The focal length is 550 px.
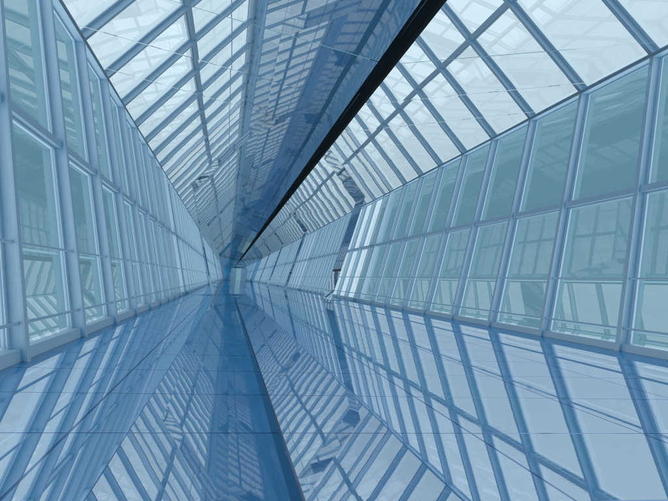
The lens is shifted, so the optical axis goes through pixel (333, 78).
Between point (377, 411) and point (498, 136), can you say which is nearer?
point (377, 411)

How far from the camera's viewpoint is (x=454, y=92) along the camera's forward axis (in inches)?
377

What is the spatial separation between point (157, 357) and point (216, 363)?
0.60 metres

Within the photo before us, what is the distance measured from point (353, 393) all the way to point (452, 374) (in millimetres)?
1443

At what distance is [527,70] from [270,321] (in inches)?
245

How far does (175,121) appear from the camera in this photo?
13507 mm

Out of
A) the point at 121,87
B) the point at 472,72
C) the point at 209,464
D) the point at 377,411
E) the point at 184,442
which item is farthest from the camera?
the point at 121,87

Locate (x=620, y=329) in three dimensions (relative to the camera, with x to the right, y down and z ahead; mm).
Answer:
(3902, 3421, 7516)

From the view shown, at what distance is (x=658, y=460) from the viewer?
102 inches

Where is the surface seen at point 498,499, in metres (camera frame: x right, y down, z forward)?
(0.60, 1.54, 2.03)

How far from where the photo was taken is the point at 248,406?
3.32 meters

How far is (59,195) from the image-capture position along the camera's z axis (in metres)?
6.83

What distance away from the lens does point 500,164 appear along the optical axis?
124 ft

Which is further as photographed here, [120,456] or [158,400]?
[158,400]

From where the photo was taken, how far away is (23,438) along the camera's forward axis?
2.50 meters

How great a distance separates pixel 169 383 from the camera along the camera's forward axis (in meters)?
3.91

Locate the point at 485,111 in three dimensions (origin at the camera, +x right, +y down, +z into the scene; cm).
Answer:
(314, 69, 1142)

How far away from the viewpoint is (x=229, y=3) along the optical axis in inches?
275

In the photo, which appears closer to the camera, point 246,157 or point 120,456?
point 120,456

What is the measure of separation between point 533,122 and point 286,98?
20.6 ft

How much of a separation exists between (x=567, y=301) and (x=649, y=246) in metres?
9.40

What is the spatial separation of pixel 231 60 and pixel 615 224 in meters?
38.4

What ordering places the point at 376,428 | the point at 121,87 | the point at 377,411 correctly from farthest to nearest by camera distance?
the point at 121,87
the point at 377,411
the point at 376,428
